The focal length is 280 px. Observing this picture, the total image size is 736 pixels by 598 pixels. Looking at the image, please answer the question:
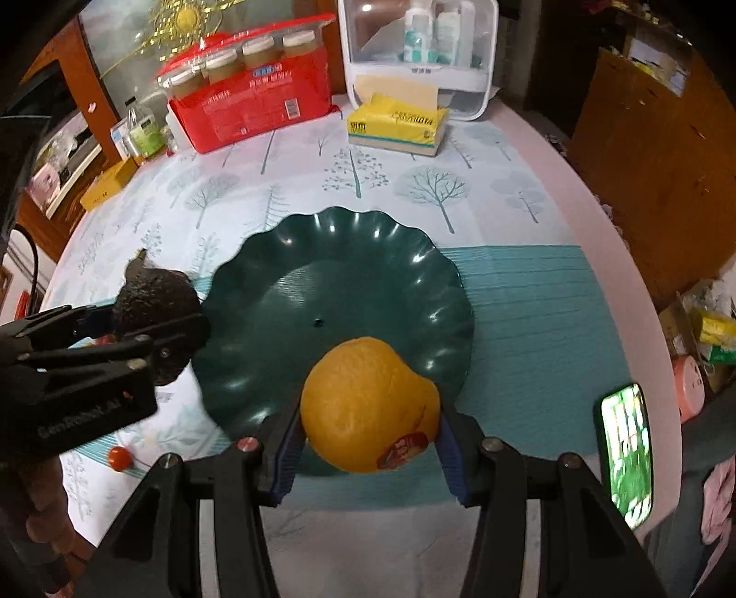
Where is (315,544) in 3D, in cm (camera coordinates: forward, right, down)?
(15.9, -4.1, 17.4)

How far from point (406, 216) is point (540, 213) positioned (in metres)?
0.175

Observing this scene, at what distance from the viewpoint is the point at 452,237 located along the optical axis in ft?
0.903

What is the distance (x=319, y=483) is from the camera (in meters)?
0.183

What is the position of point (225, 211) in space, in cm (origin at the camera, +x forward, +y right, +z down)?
(32.2, -19.2, -14.0)

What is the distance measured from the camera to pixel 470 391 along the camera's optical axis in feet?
0.679

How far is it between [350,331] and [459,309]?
89mm

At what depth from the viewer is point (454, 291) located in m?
0.219

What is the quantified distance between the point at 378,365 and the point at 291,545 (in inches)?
7.28

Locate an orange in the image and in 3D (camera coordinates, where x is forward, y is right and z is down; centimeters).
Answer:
[363, 400], at (8.6, -0.2, 2.7)

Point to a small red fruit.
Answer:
(120, 457)

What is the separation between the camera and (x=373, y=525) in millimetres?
166

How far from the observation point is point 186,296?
12.6 centimetres

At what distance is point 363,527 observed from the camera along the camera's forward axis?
16.5 centimetres

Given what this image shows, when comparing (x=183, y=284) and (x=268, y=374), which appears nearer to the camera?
(x=183, y=284)

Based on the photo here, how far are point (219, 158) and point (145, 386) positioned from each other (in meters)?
0.493

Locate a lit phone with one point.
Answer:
(628,452)

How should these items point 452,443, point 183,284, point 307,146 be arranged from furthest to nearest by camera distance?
1. point 307,146
2. point 183,284
3. point 452,443

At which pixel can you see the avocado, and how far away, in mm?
(152, 299), 113 mm

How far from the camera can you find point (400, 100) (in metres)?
0.312

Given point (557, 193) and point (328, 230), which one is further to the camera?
point (557, 193)
